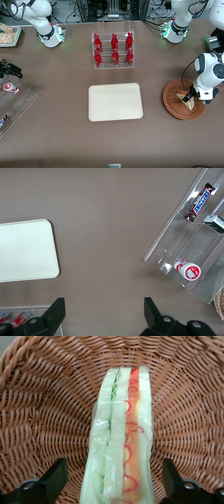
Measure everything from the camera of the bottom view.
the sandwich at (121, 444) vert. offset from the tool axis, wrist cam (m; positive means up) ... 0.029
TCP lateral offset to the sandwich at (121, 444) (m; positive means left) ... -0.006
